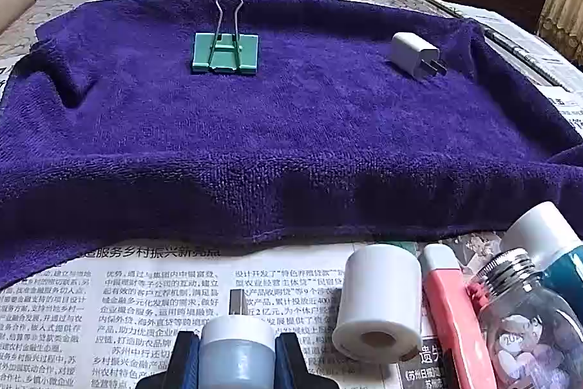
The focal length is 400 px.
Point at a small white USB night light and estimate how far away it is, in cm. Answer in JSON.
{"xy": [236, 361], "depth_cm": 10.4}
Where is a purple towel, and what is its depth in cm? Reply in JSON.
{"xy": [274, 139], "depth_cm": 19.4}
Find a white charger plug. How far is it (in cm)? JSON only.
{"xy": [416, 55], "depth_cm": 24.0}
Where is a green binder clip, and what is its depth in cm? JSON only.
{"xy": [226, 51], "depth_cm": 23.2}
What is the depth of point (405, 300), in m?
0.11
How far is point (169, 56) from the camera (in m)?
0.25
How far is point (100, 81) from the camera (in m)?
0.23
